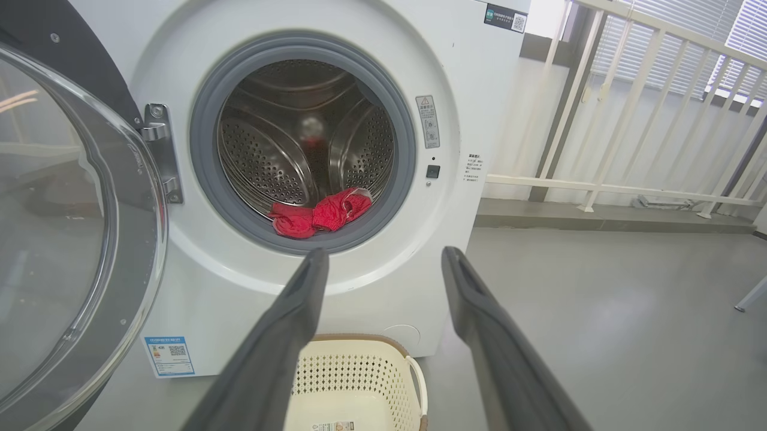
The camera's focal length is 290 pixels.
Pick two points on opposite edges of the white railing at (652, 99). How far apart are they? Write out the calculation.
Real size ~ 89.1 cm
Edge pixels: (624, 194), (674, 25)
Size in the image = sqrt((674 - 624)**2 + (194 - 25)**2) = 176 px
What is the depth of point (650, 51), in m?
1.384
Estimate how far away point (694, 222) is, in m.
1.669
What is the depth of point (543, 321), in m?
0.869
